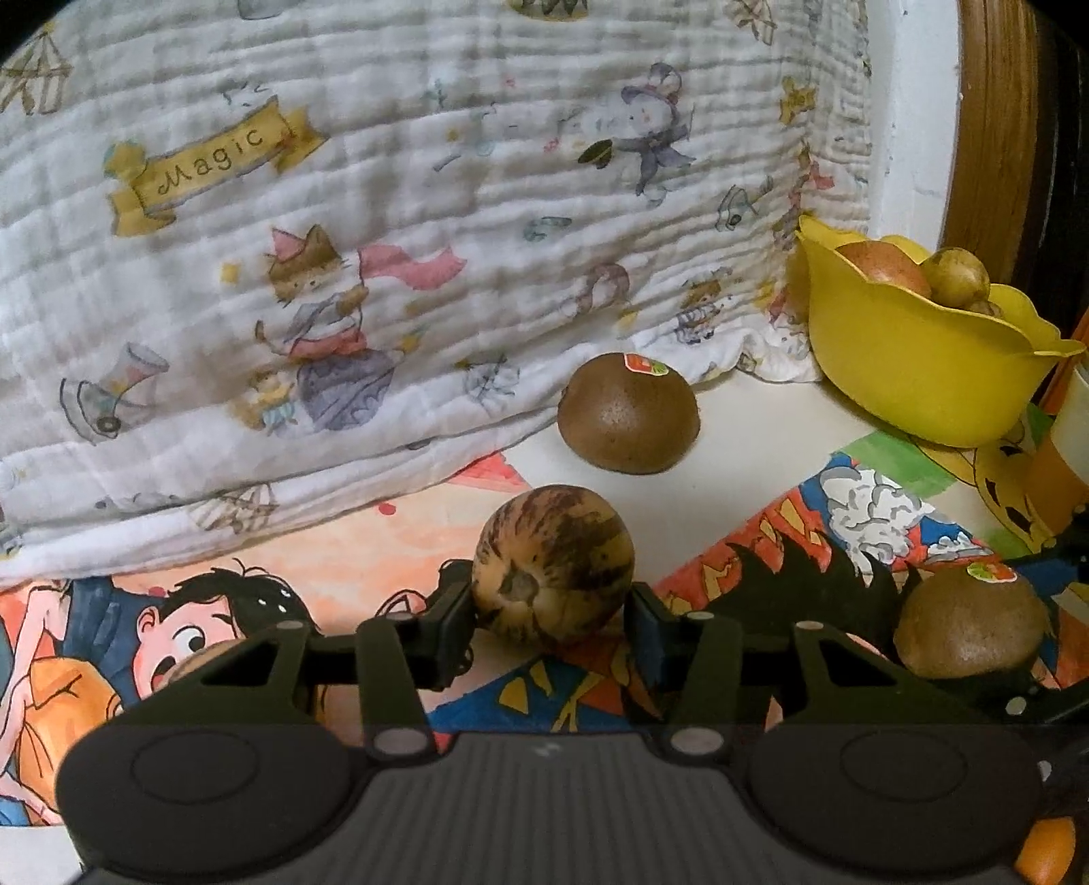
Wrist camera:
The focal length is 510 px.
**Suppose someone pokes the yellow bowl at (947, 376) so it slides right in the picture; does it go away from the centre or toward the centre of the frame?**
away from the centre

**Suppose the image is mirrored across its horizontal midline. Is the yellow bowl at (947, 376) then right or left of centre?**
right

